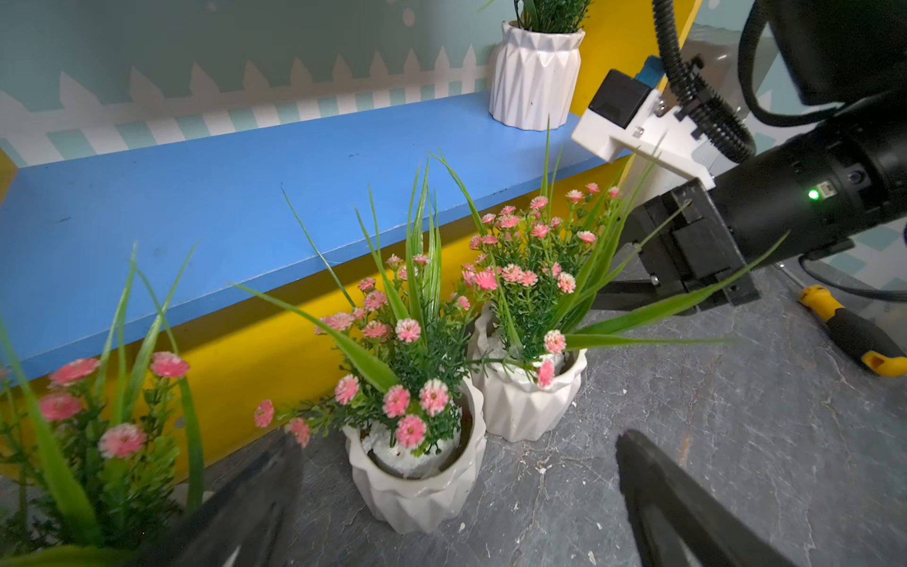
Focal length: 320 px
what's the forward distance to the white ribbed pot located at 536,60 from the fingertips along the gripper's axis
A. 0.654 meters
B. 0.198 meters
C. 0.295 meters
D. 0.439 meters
C
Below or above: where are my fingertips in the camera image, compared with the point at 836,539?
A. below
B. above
B
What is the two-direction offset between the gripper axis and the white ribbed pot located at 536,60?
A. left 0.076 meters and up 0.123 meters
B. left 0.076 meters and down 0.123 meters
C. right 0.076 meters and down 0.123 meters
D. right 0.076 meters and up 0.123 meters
D
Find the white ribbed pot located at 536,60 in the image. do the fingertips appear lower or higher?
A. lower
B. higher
A
